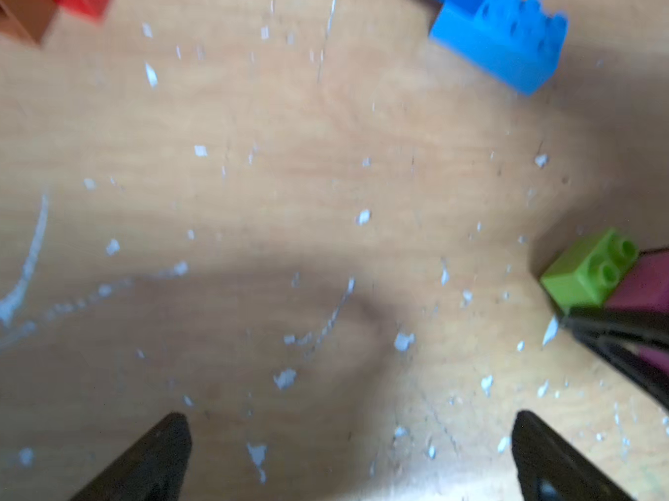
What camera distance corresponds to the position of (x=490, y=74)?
172 mm

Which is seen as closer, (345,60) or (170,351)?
(170,351)

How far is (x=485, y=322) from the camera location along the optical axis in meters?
0.15

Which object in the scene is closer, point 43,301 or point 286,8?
point 43,301

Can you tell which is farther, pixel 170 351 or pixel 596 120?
pixel 596 120

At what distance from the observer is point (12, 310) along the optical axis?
0.12m

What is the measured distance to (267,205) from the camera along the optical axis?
139 millimetres

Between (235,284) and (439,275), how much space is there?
0.286 ft

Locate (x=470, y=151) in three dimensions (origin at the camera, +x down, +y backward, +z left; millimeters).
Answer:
(-46, -161, -67)

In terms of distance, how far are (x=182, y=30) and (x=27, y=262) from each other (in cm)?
10.7

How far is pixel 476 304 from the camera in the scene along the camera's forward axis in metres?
0.15

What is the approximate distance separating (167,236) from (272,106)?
2.71 inches

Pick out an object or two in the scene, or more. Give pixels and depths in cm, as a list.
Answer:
- orange-brown brick (17, 3): 12.2 cm
- long brick (497, 39): 15.6 cm

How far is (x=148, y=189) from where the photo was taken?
0.13 metres

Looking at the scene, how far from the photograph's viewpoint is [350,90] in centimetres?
15.5

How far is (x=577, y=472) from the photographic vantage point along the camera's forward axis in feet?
0.23

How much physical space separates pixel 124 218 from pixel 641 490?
24.3 centimetres

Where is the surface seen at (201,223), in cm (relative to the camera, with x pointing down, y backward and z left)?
(-1.0, -13.3, 5.3)
